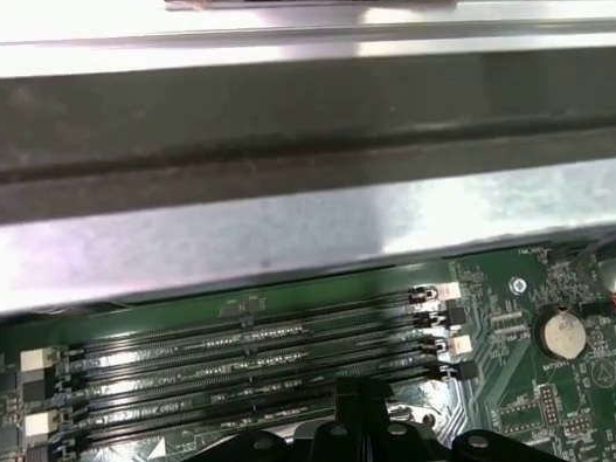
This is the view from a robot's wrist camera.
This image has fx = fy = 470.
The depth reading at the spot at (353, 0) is 24 centimetres.
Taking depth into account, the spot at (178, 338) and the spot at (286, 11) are 17 centimetres apart.
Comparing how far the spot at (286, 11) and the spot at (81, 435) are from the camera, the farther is the spot at (286, 11).
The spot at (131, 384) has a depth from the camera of 17 centimetres.
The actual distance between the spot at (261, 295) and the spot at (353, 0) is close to 17 centimetres.
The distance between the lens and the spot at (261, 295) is 18 centimetres.
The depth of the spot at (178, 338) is 18 centimetres.
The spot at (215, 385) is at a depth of 18 centimetres.
